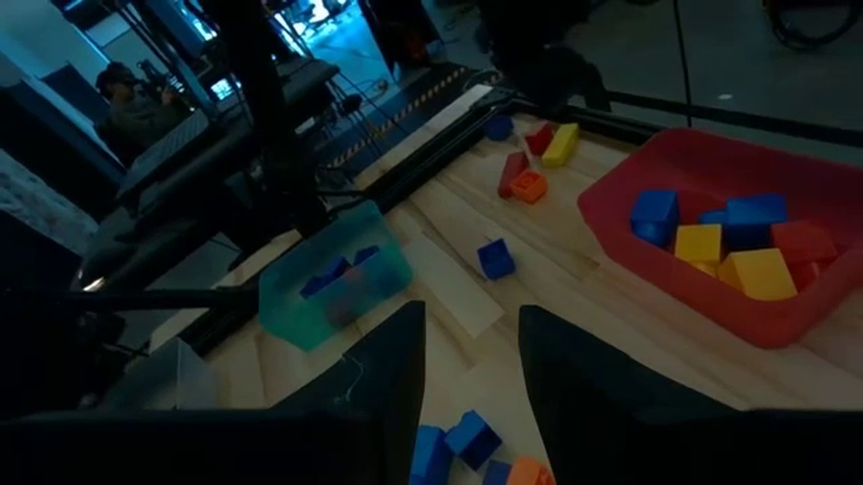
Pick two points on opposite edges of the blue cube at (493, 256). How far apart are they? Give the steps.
Actual size ~ 3.6 cm
Edge pixels: (488, 245), (503, 275)
Apparent size = sqrt((503 - 488)**2 + (275 - 245)**2) = 34 px
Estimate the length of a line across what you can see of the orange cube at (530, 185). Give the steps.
Actual size ~ 3.8 cm
Edge pixels: (519, 197), (541, 174)
Apparent size = sqrt((541 - 519)**2 + (197 - 174)**2) = 32 px
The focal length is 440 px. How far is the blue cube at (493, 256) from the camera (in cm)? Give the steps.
Distance from the camera = focal length * actual size / apparent size = 440 * 3.6 / 34 = 46.6 cm
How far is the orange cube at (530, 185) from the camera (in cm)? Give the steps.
Distance from the camera = focal length * actual size / apparent size = 440 * 3.8 / 32 = 52.2 cm
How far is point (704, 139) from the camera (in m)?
0.380
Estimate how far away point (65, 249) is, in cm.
354.9
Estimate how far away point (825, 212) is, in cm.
31.6
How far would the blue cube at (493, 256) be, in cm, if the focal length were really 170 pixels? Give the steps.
Distance from the camera = focal length * actual size / apparent size = 170 * 3.6 / 34 = 18.0 cm
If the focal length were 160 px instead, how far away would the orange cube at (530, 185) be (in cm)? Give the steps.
Distance from the camera = focal length * actual size / apparent size = 160 * 3.8 / 32 = 19.0 cm
